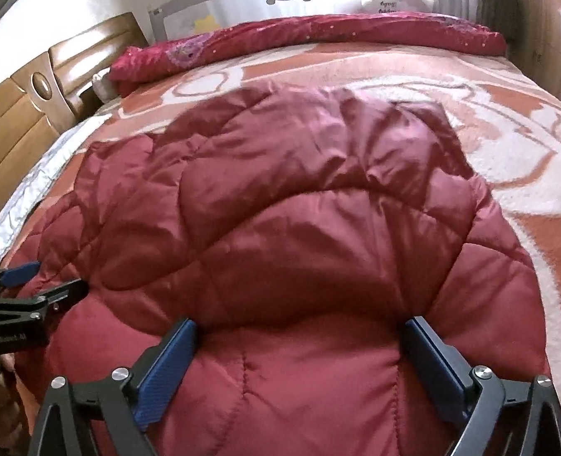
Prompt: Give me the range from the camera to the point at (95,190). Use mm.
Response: 175

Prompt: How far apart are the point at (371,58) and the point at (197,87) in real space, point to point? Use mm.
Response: 492

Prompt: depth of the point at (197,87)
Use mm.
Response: 641

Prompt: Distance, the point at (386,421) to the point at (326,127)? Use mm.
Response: 157

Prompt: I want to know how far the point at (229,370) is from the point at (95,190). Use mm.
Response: 183

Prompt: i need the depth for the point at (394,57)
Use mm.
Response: 534

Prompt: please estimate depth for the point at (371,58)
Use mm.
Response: 544

